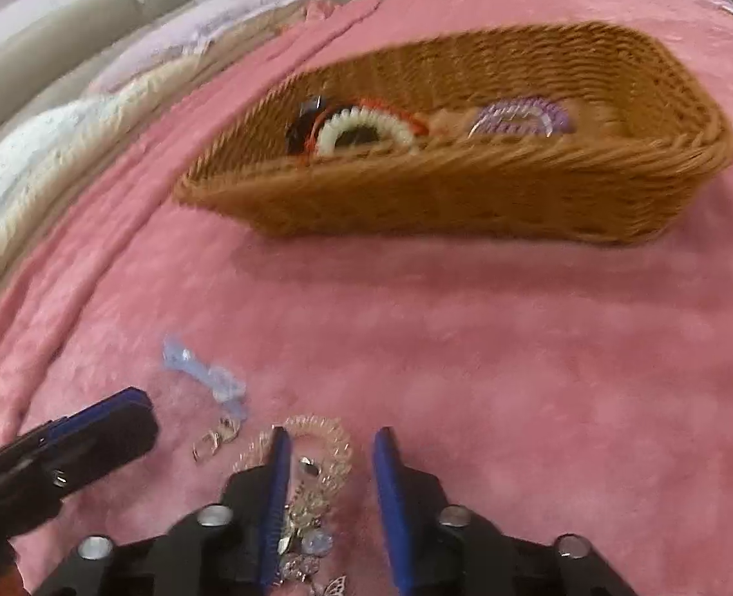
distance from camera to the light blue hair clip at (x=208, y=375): 7.1 in
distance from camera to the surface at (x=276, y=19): 36.7 in
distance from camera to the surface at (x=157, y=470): 6.2 in
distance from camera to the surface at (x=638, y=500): 3.4 in
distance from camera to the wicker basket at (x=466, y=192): 6.0 in
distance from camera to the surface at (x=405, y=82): 10.9 in
